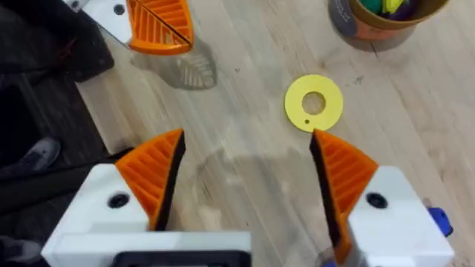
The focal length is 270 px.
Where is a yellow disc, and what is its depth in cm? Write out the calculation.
Location: (313, 102)
Endpoints: (285, 103), (342, 103)
Size in pixels = 342 − 285 = 57 px
True size ≈ 8.7 cm
Depth = focal length × true size / size in pixels = 270 × 8.7 / 57 = 41.2 cm
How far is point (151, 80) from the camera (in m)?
0.434
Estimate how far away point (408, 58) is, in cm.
43.2
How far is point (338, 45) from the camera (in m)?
0.433
